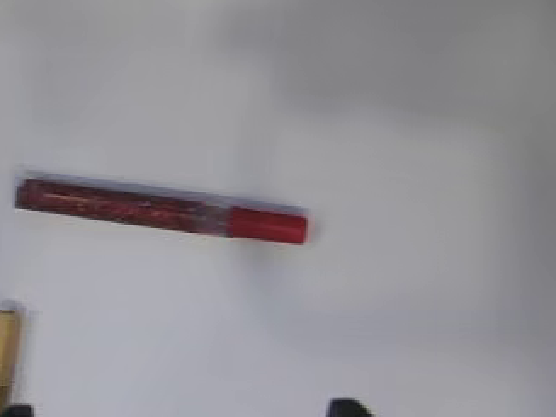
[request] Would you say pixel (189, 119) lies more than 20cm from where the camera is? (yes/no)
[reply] Yes.
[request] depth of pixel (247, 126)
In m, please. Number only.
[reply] 0.359
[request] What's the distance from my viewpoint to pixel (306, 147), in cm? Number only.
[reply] 35.6
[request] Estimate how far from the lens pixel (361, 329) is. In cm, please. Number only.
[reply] 34.9
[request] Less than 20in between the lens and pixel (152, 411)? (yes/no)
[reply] Yes.
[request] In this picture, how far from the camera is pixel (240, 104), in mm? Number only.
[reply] 360
